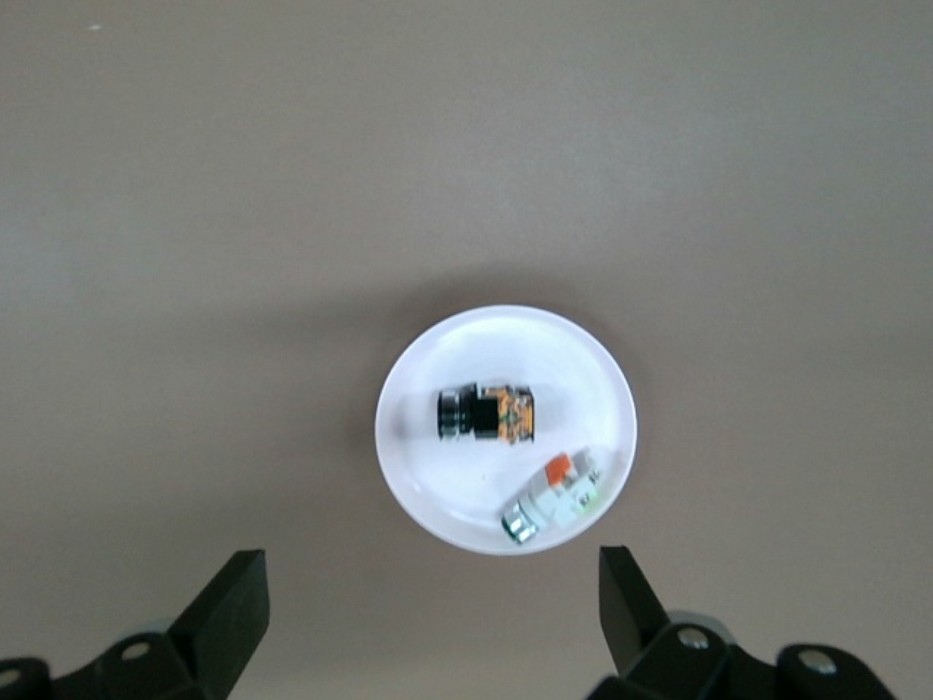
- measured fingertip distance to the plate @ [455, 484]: 265mm
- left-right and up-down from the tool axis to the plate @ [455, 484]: 2mm to the right, then 70mm down
